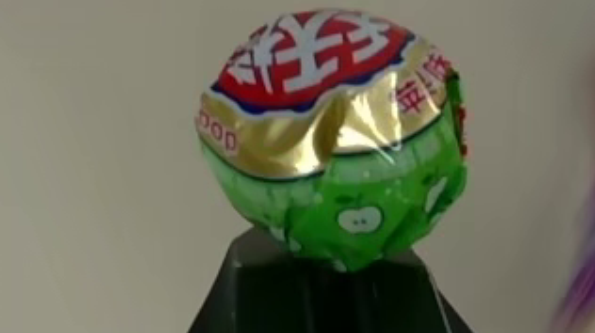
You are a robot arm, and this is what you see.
**Question:** From the camera, how far is the candy at pixel (332, 115) in m? No need to be exact.
**Answer:** approximately 0.07 m

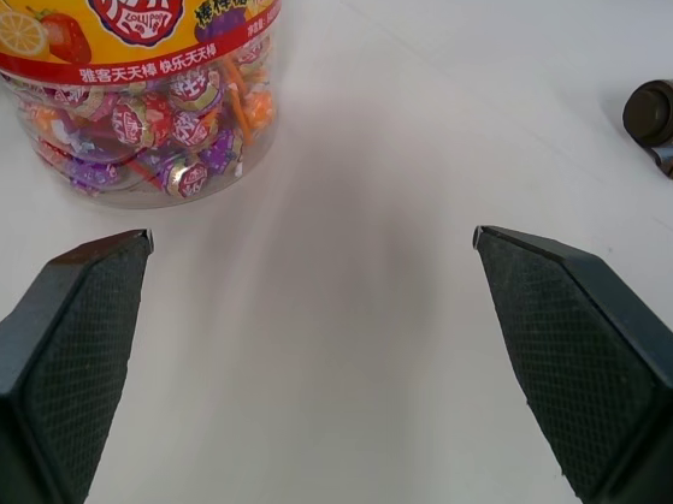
**Question:** From the camera, how far is the candy at pixel (141, 119) in m? No need to be exact.
**Answer:** approximately 0.20 m

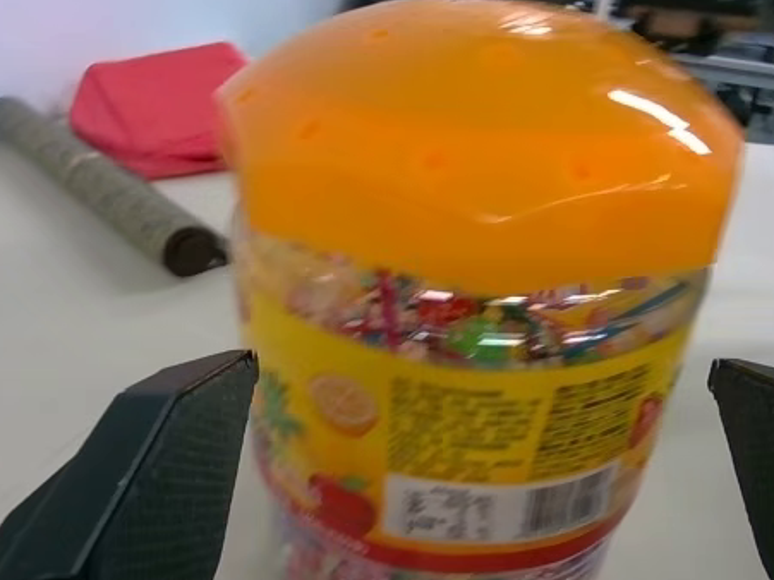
**Question:** From the camera, how far is the orange holed lid in m? No need to be exact.
**Answer:** approximately 0.12 m

